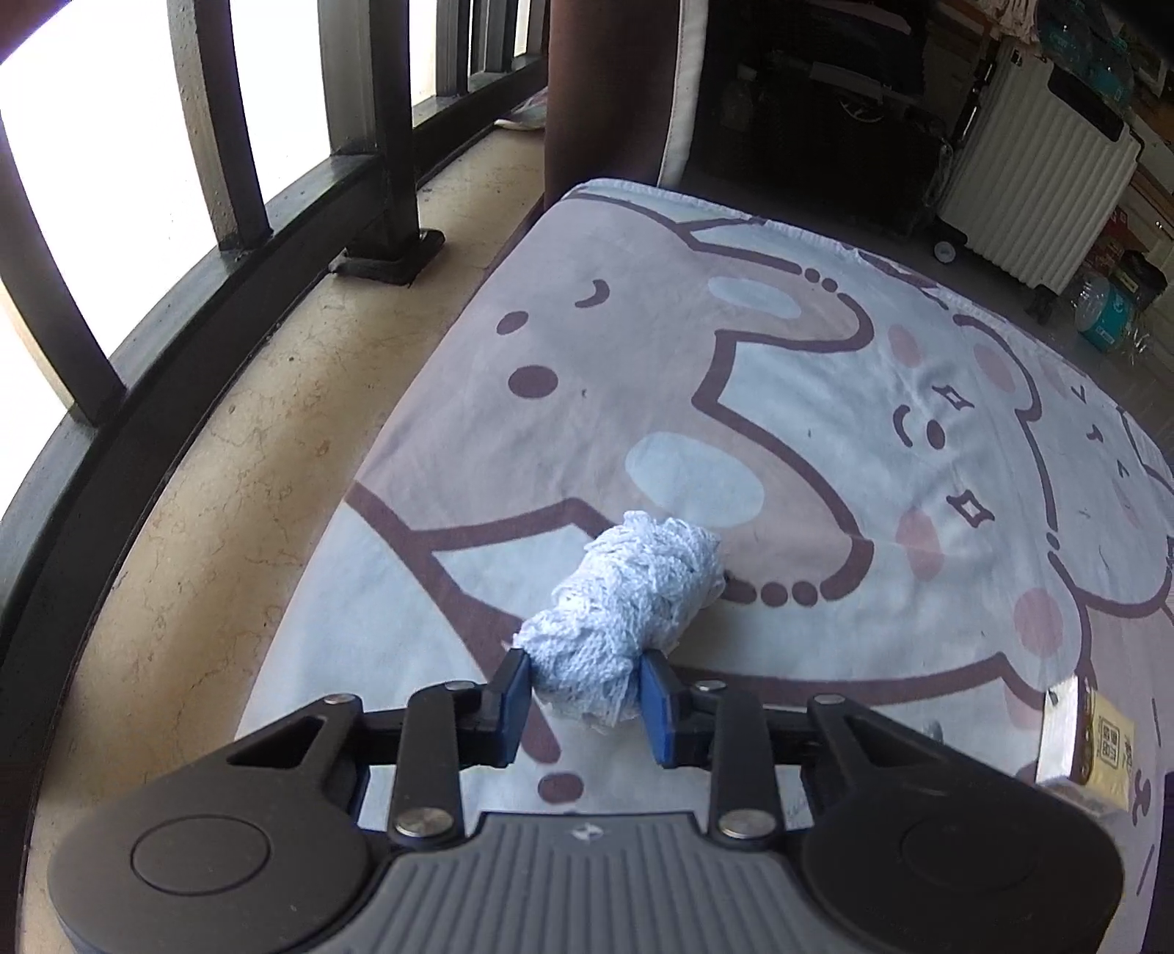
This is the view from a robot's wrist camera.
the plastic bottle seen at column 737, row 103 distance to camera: 683 millimeters
